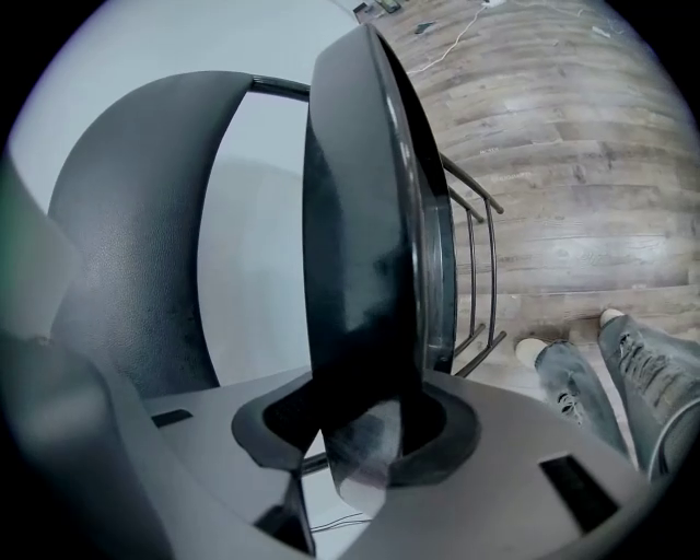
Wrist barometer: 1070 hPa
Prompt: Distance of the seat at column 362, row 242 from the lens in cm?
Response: Around 6.3 cm.

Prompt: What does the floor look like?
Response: It has greyish-brown, wood-look planks.

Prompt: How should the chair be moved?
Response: Grip firmly and move slowly.

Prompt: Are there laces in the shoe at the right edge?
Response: Yes, the shoe at the right edge is laced.

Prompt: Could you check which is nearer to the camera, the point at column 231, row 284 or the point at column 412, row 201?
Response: The point at column 412, row 201.

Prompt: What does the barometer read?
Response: The barometer reads 1070 hPa.

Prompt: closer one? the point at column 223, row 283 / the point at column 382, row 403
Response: The point at column 382, row 403.

